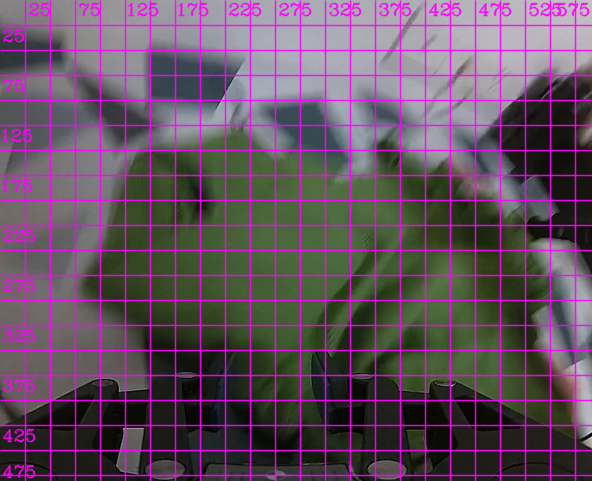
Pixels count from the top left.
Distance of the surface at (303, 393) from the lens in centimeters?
It's 18.4 cm away.
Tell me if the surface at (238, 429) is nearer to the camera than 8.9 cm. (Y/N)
N
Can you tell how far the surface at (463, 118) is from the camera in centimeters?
Somewhere near 58.2 cm.
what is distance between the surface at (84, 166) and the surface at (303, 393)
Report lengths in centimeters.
20.6 cm
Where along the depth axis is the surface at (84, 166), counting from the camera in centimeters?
Approximately 23.3 cm.
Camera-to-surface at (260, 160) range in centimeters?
Roughly 28.5 cm.
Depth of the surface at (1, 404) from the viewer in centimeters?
Approximately 13.0 cm.
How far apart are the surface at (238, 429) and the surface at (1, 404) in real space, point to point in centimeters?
Best guess: 12.4 cm.
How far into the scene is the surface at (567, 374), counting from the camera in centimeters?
35.6 cm or so.
